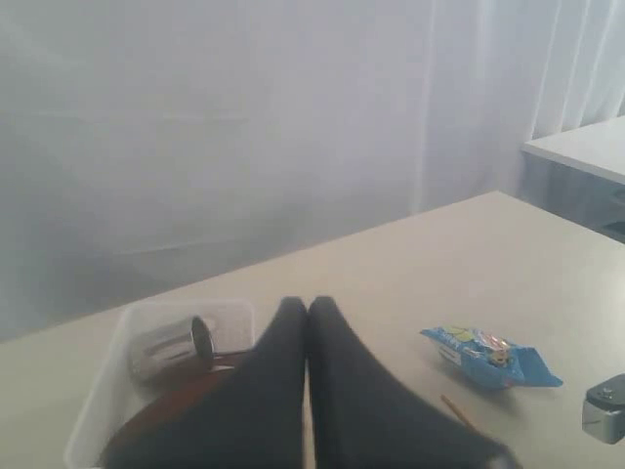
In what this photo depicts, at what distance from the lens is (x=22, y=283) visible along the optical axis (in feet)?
2.972

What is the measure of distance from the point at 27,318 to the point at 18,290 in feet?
0.213

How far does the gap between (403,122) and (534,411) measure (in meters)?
0.777

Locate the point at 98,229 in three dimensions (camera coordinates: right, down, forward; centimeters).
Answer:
(-41.3, 2.9, 93.8)

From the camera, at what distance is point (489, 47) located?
48.23 inches

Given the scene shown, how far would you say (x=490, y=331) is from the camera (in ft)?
2.253

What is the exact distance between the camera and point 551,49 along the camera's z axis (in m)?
1.353

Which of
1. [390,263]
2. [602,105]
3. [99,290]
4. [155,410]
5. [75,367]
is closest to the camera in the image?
[155,410]

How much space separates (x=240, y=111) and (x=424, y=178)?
1.891 feet

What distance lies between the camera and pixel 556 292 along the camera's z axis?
783 millimetres

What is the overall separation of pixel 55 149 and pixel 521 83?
117.7 centimetres

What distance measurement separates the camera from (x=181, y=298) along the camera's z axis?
2.414 ft

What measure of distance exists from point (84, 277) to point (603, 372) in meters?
0.896

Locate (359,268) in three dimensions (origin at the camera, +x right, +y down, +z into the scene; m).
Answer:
(0.083, 0.093, 0.827)

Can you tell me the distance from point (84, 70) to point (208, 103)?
219 mm

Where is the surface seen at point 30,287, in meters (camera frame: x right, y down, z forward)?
(-0.529, 0.139, 0.916)

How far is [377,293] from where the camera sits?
75.9cm

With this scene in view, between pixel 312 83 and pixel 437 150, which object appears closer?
pixel 312 83

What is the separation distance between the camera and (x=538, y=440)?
0.529 m

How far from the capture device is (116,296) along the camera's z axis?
1015mm

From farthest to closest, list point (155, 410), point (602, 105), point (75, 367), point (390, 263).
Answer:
1. point (602, 105)
2. point (390, 263)
3. point (75, 367)
4. point (155, 410)

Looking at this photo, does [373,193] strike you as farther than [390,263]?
Yes

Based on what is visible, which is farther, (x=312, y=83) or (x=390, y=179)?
(x=390, y=179)
